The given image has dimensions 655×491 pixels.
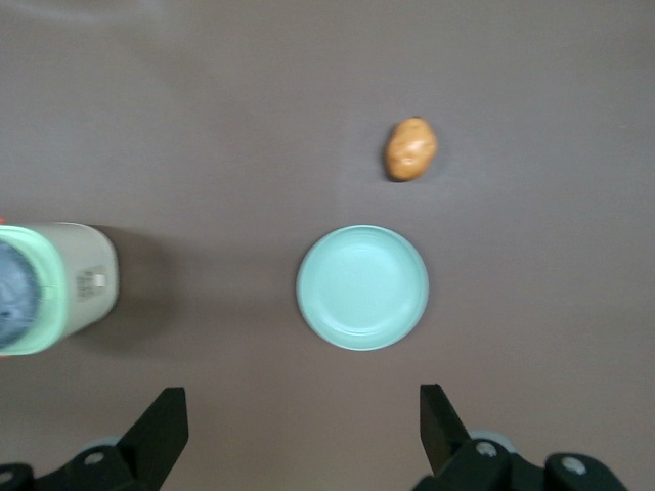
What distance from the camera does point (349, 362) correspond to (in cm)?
65.3

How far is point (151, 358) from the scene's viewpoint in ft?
2.144

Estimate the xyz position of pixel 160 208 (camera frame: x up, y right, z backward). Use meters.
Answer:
(0.061, -0.275, -0.628)

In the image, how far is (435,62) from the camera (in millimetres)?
603

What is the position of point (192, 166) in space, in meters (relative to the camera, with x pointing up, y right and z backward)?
(0.126, -0.220, -0.621)

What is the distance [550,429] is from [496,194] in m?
0.409

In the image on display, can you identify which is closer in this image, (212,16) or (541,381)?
(212,16)

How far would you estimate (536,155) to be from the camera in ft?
2.021

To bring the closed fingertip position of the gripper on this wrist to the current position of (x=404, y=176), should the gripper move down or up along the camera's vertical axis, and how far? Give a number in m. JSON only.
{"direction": "up", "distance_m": 0.157}

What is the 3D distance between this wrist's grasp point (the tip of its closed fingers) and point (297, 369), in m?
0.524

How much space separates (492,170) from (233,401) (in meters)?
0.567

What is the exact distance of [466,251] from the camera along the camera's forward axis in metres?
0.632

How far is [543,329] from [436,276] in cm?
20.1

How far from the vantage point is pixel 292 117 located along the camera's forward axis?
612 mm

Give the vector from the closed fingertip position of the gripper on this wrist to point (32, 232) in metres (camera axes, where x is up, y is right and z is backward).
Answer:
(0.070, -0.354, -0.319)

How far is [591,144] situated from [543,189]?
0.328ft

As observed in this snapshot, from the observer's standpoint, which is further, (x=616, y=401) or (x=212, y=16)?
(x=616, y=401)

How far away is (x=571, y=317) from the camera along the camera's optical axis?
0.642m

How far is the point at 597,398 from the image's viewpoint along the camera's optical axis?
0.656 metres

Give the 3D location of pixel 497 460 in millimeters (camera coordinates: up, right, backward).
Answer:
(-49, 38, -89)

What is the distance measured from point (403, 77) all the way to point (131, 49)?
16.63 inches

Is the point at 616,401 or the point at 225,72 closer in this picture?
the point at 225,72

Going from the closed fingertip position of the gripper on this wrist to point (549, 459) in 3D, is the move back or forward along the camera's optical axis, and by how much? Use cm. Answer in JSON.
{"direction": "back", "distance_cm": 6.2}

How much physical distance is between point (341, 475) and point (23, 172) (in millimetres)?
724

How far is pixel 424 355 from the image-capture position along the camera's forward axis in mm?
650
